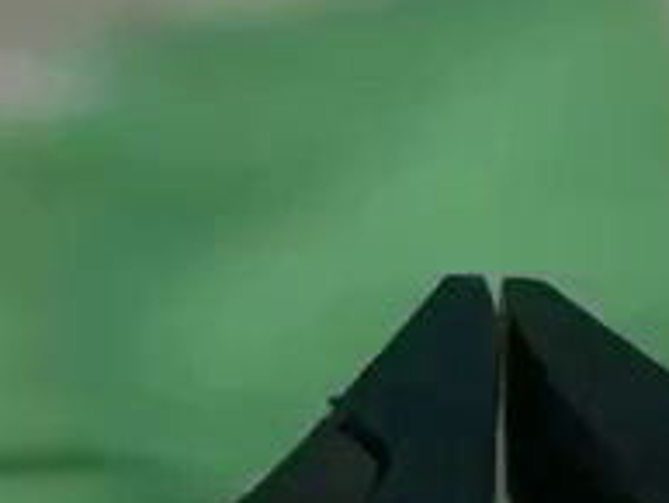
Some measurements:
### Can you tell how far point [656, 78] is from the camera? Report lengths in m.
about 0.228m

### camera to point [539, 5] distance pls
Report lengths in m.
about 0.243m

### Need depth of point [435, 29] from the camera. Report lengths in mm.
about 247mm

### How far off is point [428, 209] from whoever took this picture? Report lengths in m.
about 0.225m

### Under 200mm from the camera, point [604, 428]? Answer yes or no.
yes

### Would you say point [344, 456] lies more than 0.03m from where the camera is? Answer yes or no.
yes

